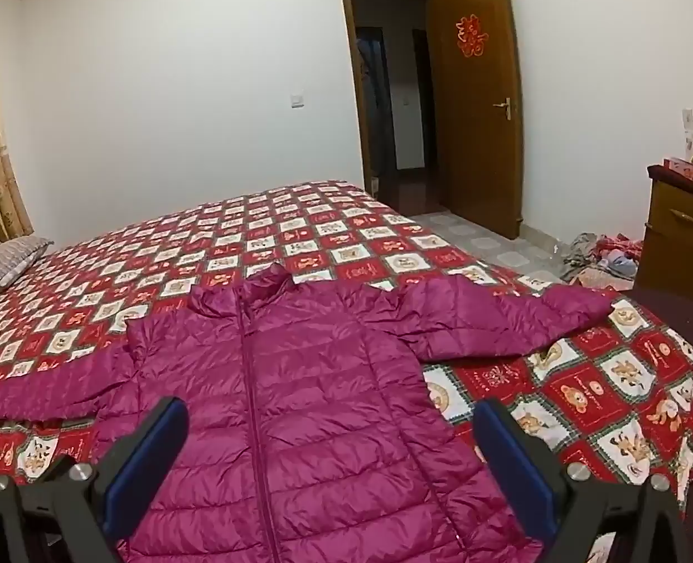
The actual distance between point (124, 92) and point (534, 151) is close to 8.8 ft.
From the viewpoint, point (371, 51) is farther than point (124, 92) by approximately 5.8 ft.
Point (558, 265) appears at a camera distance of 5.8 ft.
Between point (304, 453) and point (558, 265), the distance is 6.5 ft.
